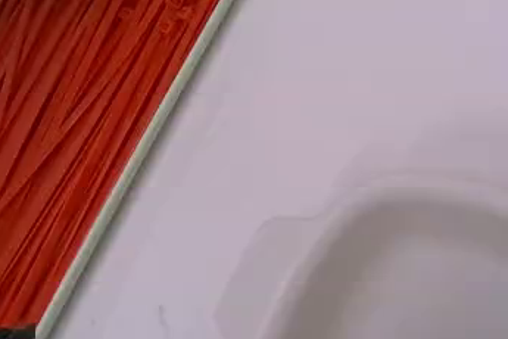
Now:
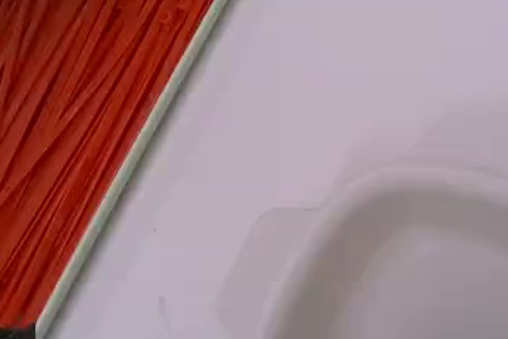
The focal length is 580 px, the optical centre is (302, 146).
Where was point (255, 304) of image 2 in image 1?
[255, 312]
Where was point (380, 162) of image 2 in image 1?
[379, 172]
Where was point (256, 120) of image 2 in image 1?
[256, 128]
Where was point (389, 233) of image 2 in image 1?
[387, 242]
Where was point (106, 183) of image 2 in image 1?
[107, 191]
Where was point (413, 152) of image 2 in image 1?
[411, 162]
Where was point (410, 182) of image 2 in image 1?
[408, 192]
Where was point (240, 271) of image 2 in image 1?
[240, 280]
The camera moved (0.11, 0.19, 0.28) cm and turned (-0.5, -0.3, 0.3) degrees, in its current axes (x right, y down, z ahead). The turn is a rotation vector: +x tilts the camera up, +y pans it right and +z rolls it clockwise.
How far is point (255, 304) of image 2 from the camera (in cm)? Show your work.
Match in image 1: (255, 312)
Lens distortion: small
Corrected for the turn = (255, 312) rotated by (0.5, 0.3, -0.3) degrees = (259, 307)
Shift in x = 259 - 255 = 4 px, too small to triangulate
Depth ≈ 23.5 cm
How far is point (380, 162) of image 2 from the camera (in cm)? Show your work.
Match in image 1: (379, 172)
Lens distortion: small
Corrected for the turn = (379, 172) rotated by (0.5, 0.3, -0.3) degrees = (382, 167)
Shift in y = 167 - 162 = 5 px, too small to triangulate
Depth ≈ 28.3 cm
